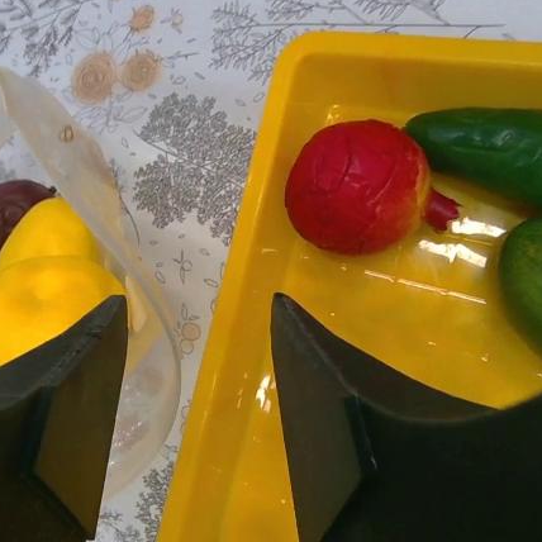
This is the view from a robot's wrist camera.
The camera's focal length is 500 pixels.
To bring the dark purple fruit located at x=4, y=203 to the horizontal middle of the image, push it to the right.
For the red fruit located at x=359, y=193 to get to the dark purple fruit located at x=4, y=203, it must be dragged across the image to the left.
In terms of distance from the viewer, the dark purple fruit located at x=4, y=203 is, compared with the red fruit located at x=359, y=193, farther.
